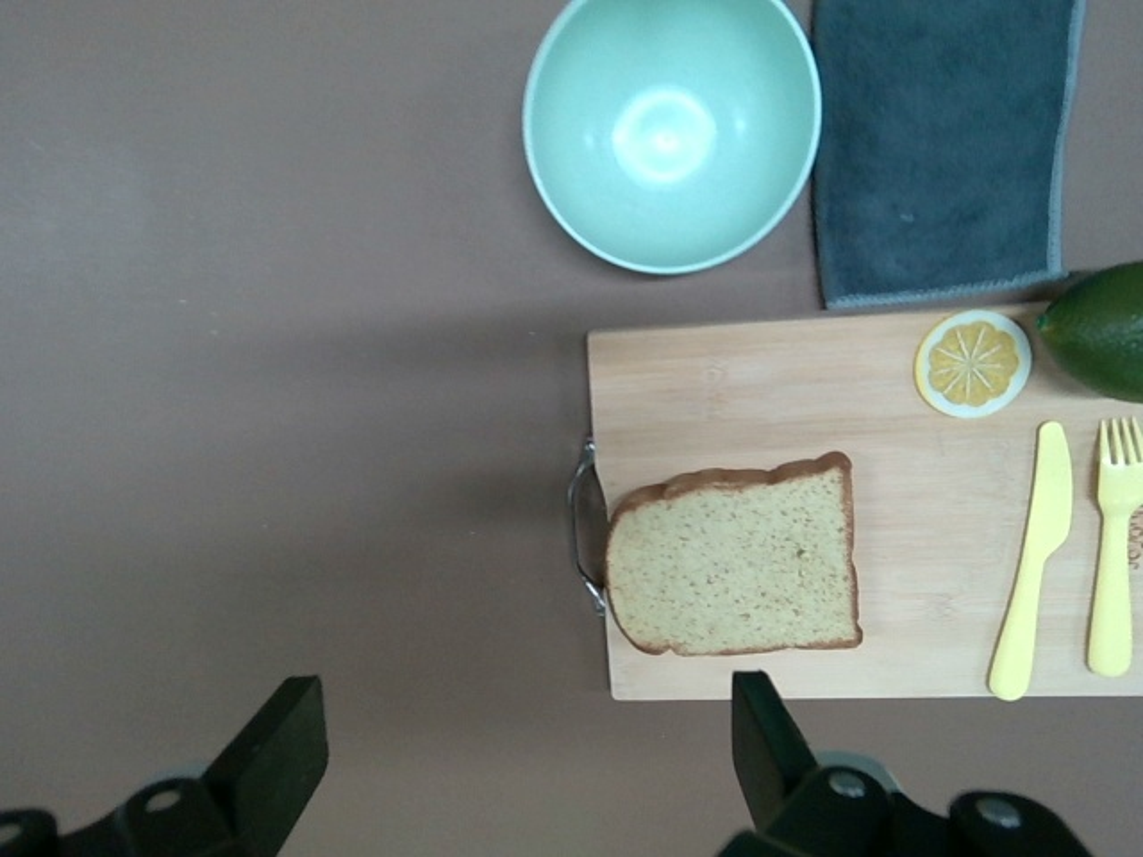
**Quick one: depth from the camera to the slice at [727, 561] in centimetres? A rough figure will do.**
40 centimetres

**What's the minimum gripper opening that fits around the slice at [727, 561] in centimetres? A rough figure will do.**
14 centimetres

